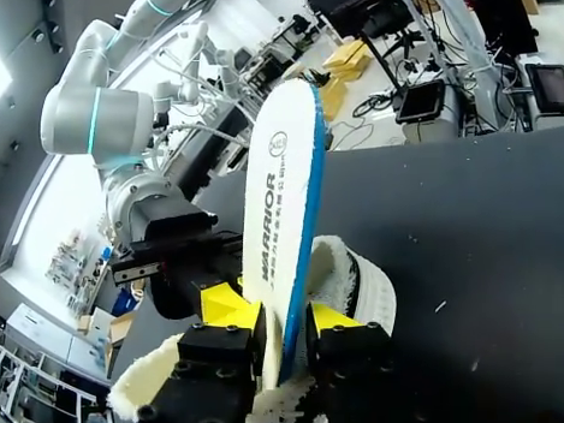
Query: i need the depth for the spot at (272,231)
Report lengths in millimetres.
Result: Approximately 107 millimetres
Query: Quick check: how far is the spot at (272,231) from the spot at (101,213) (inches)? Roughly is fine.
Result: Approximately 192 inches
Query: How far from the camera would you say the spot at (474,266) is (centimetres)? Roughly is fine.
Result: Approximately 12 centimetres
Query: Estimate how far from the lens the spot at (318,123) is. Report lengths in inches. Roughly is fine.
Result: Approximately 4 inches
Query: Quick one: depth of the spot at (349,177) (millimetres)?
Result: Approximately 256 millimetres
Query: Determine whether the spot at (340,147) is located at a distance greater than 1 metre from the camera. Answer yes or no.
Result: Yes
